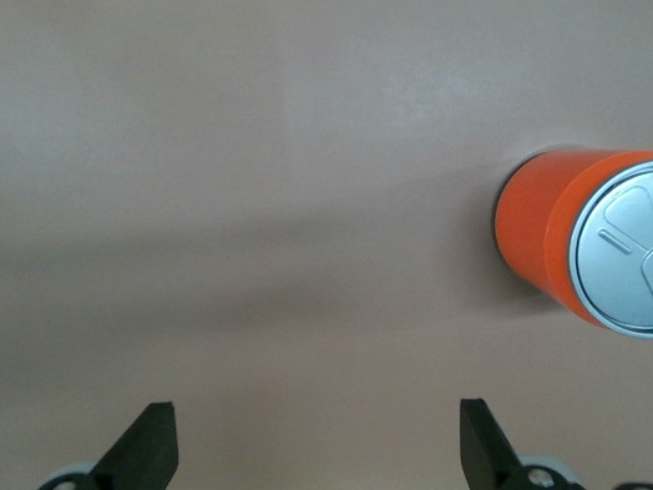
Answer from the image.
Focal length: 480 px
Q1. Between the surface at <572, 28> and the surface at <51, 445>, what's the distance? Answer in centimeters.
A1. 90.2 cm

Q2. Give the depth of the surface at <51, 445> relative to the camera. Answer in centimeters.
A2. 71.8 cm

Q3. Distance of the surface at <33, 65> from camera < 100 cm? True or false?
A3. true

Q4. Which is the more distant of the surface at <601, 307> and the surface at <241, 287>?
A4. the surface at <241, 287>

Q5. Quick one: how much further out is the surface at <526, 414> than the surface at <572, 28>? Answer in centimeters.
A5. 10.6 cm

